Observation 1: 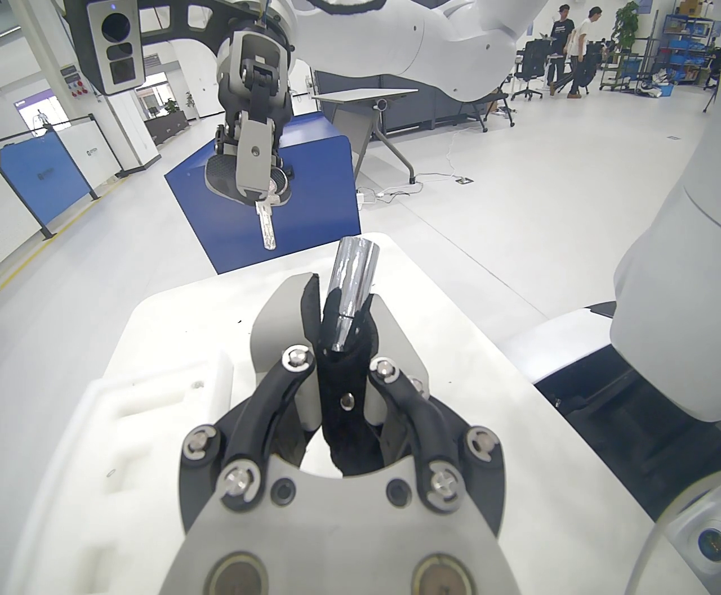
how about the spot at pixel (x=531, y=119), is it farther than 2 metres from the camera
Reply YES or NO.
YES

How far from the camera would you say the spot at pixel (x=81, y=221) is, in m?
3.38 metres

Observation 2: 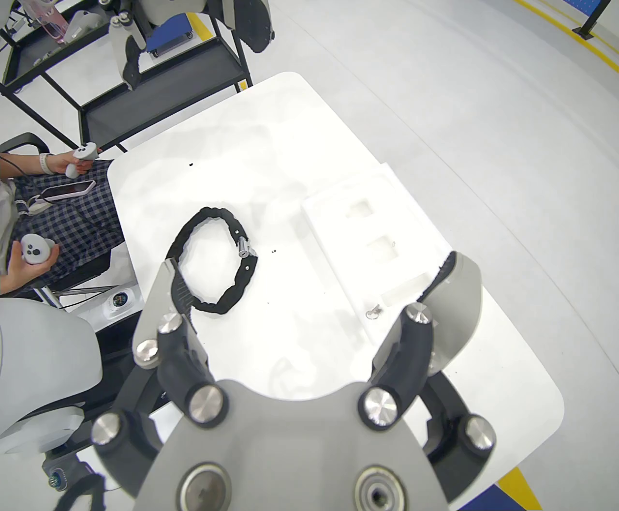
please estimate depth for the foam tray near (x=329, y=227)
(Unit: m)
0.45 metres

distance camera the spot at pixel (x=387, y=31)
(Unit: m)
1.62 metres

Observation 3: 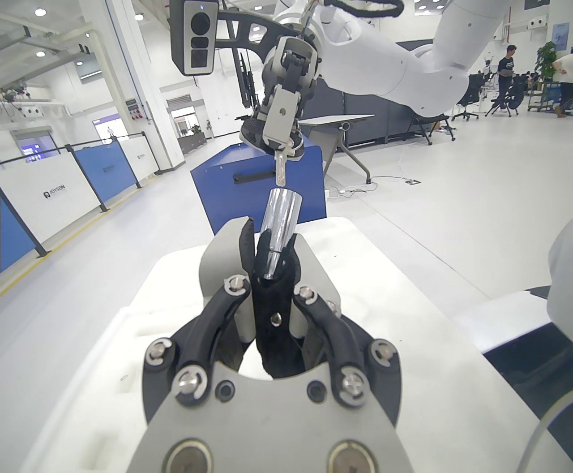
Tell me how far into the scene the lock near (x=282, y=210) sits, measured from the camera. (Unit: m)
0.12 metres

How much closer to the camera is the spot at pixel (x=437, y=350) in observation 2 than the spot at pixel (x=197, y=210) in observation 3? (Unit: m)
2.74 metres

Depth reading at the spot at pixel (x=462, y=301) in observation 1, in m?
1.31 metres

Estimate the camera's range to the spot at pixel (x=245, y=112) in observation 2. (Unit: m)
0.61 metres

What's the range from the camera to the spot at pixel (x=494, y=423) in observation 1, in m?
0.29 metres

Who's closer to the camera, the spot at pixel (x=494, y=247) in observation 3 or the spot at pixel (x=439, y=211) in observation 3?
the spot at pixel (x=494, y=247) in observation 3

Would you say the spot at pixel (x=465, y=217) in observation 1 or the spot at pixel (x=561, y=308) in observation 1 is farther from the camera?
the spot at pixel (x=465, y=217) in observation 1

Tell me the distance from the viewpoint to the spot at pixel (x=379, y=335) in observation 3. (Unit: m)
0.32 metres

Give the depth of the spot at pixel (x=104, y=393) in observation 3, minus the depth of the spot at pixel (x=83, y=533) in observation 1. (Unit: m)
0.05 metres

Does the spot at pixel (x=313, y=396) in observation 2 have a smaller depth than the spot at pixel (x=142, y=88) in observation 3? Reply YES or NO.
YES

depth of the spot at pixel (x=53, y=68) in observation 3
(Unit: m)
3.99 metres

